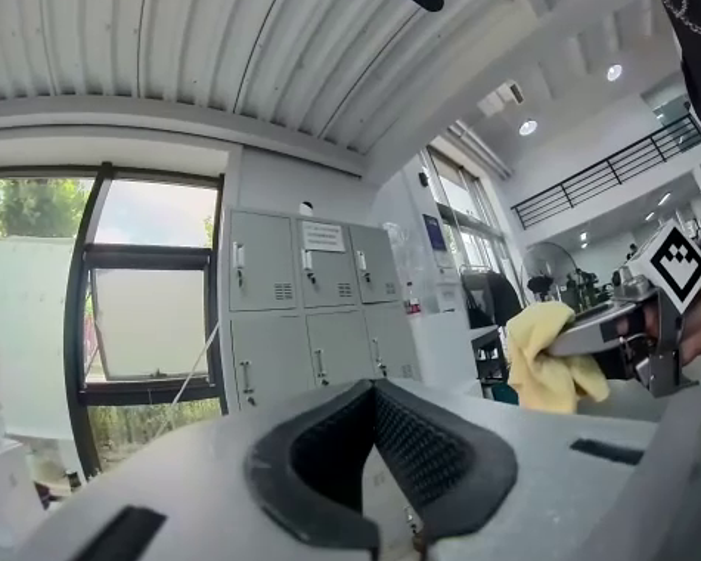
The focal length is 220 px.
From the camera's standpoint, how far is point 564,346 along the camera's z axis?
0.522 feet

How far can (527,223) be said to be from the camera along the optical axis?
506.0 cm

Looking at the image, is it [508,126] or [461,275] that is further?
[508,126]

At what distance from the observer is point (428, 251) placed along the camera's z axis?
2.305 metres

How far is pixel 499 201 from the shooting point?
4.905m

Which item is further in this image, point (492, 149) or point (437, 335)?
point (492, 149)

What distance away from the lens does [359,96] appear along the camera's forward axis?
1430 millimetres

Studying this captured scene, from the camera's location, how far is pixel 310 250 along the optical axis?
1.021 meters

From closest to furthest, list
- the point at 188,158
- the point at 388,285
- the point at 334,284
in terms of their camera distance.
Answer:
the point at 334,284 < the point at 388,285 < the point at 188,158

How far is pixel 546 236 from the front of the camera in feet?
15.109

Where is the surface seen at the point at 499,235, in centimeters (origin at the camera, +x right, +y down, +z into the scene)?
(361.6, -108.1, 468.7)

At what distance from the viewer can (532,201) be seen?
484.4 centimetres

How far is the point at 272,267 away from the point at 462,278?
2283mm

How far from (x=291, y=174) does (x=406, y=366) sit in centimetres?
160.0

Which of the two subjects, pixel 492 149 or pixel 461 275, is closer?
pixel 461 275

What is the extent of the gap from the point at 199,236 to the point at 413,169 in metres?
2.617

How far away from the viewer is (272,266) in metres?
0.902

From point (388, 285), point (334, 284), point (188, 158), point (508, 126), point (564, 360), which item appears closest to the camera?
point (564, 360)

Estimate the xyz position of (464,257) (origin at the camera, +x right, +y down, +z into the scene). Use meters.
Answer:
(1.819, -0.360, 3.296)

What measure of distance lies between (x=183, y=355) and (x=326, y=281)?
1083 millimetres

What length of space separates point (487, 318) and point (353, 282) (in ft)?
6.459

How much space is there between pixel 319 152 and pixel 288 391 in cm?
175.2

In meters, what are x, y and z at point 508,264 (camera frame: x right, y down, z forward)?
(3.741, -0.344, 4.561)
